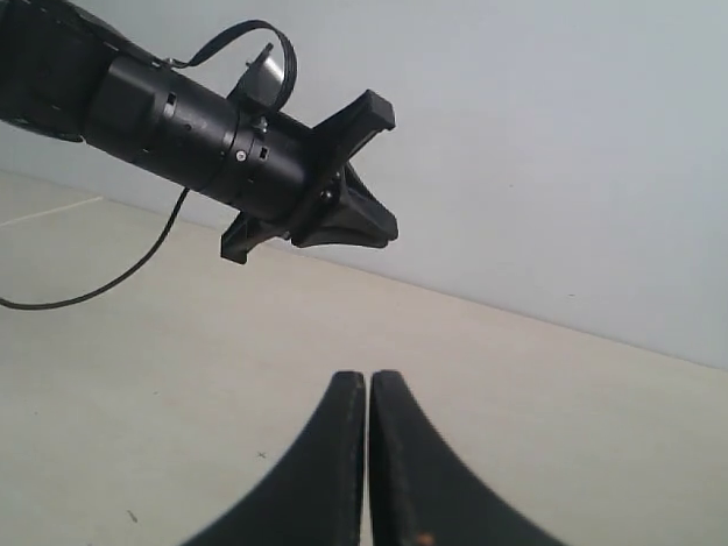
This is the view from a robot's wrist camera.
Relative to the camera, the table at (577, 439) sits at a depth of 518 millimetres.
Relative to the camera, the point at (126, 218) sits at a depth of 892 millimetres.
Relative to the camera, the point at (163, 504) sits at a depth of 420 millimetres.
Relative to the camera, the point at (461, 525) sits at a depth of 67 millimetres.
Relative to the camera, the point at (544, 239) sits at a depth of 674 millimetres.
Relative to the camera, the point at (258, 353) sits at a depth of 596 millimetres.
